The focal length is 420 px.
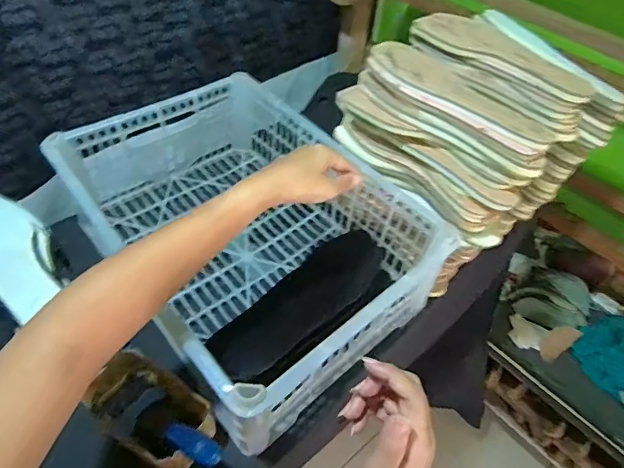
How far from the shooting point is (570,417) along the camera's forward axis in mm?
809

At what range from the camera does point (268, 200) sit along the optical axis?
0.37 meters

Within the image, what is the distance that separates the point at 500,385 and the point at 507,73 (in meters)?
0.81

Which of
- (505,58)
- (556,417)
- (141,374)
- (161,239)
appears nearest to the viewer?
(161,239)

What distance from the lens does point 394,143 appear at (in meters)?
0.54

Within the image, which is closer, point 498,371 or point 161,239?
point 161,239

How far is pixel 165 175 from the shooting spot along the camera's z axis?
26.99 inches

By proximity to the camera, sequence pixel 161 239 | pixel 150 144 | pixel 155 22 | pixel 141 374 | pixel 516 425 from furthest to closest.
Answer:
pixel 516 425
pixel 155 22
pixel 150 144
pixel 141 374
pixel 161 239

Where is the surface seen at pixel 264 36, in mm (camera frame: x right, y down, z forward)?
(-105, -436, 925)

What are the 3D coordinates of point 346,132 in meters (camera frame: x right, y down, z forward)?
(0.049, -0.145, 0.598)

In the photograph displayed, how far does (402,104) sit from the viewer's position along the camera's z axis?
51.6cm

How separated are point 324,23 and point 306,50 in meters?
0.07

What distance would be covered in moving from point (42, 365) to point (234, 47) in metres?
0.78

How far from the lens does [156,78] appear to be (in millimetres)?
796

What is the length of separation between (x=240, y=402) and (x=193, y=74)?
0.71m

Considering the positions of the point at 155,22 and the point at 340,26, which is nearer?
the point at 155,22

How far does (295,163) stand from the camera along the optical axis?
38.9cm

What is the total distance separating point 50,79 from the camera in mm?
661

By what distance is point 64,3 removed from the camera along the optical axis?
0.62 meters

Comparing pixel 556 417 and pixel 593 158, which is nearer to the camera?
pixel 556 417

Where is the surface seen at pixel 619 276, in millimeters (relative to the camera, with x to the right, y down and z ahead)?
(748, 104, 1021)

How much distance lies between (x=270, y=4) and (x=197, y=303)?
2.203 feet

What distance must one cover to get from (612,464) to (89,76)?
1.28 meters
